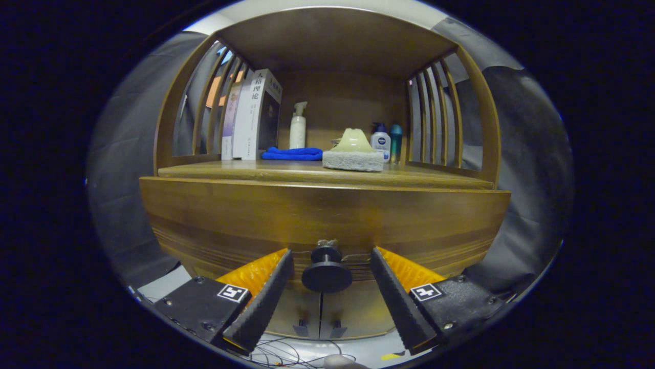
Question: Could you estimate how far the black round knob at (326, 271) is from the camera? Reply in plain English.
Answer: It's about 10.8 cm away.

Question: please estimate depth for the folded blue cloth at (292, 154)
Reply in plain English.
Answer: 34.2 cm from the camera.

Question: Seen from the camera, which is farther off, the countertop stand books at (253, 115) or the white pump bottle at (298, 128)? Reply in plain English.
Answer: It would be the white pump bottle.

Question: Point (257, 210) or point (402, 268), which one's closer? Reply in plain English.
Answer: I'd say point (402, 268).

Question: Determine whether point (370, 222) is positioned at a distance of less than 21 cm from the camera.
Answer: yep

